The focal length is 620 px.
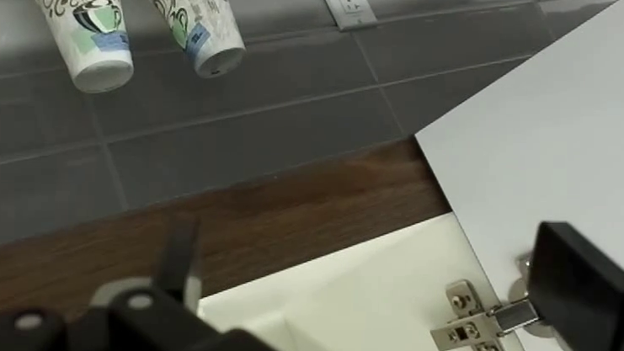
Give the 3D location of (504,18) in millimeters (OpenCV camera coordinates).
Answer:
(440, -362, 1483)

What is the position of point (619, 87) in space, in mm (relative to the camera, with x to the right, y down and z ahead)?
(148, -43, 318)

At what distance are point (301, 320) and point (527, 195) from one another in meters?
0.328

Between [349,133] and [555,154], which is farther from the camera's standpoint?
[349,133]

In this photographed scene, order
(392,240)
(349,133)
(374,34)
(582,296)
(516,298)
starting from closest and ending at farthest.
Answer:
(582,296), (516,298), (392,240), (349,133), (374,34)

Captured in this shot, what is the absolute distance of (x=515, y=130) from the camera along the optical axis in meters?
0.367

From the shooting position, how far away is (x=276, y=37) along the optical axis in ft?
3.757

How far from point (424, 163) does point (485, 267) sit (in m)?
0.076

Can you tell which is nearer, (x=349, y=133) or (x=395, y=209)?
(x=395, y=209)

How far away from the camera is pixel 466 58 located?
136.5 centimetres

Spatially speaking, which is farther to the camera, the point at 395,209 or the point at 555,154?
the point at 395,209

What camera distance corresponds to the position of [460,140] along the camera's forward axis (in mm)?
399

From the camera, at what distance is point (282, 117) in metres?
1.076

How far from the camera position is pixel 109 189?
2.785 feet

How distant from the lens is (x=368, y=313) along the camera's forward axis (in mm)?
531

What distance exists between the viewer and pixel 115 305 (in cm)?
11.0

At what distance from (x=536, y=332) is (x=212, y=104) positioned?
730mm

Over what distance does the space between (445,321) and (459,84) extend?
94.1cm

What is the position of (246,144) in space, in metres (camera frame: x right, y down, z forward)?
(-0.110, -0.052, 1.016)

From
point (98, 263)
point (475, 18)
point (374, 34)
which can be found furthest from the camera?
point (475, 18)

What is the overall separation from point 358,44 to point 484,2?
0.412m

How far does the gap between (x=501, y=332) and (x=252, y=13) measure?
0.881 meters

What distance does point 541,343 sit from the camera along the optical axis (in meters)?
0.380
